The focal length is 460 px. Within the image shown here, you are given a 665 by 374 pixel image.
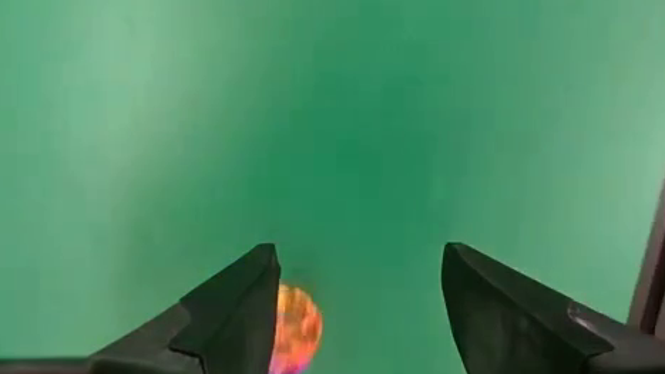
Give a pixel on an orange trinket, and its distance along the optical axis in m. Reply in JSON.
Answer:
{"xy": [295, 332], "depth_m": 0.145}

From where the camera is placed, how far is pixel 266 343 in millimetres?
91

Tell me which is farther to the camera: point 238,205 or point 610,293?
point 610,293

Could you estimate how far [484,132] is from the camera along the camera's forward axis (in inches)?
6.11

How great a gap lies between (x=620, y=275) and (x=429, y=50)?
0.11 meters

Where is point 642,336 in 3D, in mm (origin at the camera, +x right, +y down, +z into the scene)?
(43, 21, 64)

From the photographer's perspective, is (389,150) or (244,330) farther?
(389,150)

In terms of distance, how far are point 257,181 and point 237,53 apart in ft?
0.13

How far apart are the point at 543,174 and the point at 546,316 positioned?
104 millimetres

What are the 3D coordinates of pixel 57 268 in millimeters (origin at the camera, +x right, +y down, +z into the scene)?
(-81, 24, 131)

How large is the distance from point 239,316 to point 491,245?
11.2cm

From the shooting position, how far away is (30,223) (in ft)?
0.42

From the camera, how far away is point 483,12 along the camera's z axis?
15.0cm

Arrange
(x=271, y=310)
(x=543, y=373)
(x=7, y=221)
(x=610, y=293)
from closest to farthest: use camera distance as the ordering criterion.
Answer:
(x=543, y=373) → (x=271, y=310) → (x=7, y=221) → (x=610, y=293)

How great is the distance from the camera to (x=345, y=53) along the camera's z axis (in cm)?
14.1

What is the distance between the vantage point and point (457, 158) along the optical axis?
154 millimetres

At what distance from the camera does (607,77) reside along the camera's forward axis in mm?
164

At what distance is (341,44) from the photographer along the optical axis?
0.14m
